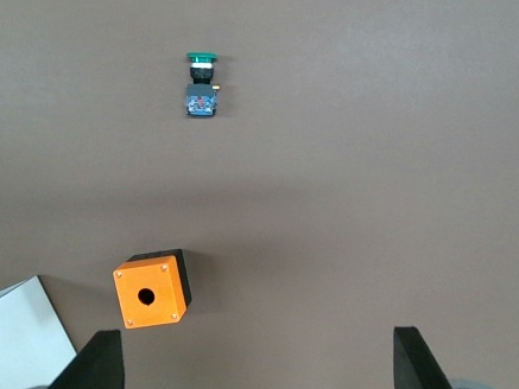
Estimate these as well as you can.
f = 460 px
Query: Which direction, right or left, would you tug the orange cube near 152,289 to get it nearer the middle of the image?
Result: Right.
Query: With y measured downward from the top of the image, whose center has the higher y number, the orange cube near 152,289 or the button near 201,88?
Result: The orange cube.
Query: If this picture were rotated 90 degrees clockwise, which of the orange cube near 152,289 or the button near 201,88 would be further left?
Result: The orange cube.
